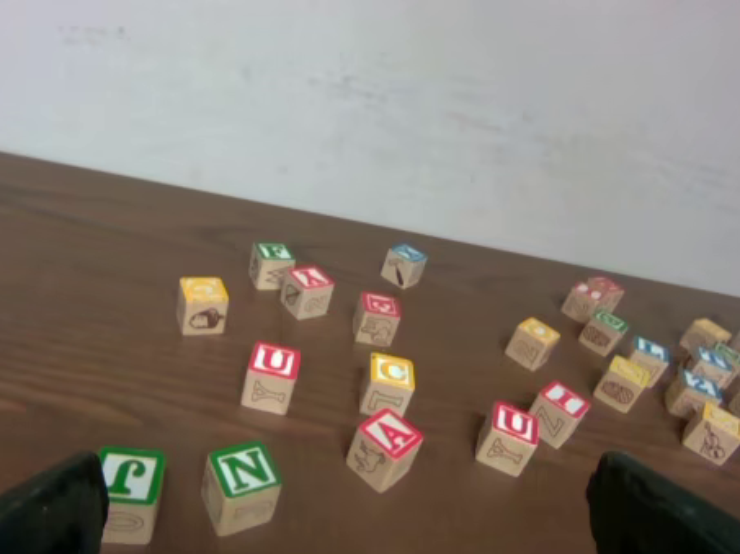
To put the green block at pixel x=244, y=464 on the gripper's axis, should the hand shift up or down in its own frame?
Down.
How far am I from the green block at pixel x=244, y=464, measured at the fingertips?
Roughly 17.9 cm.
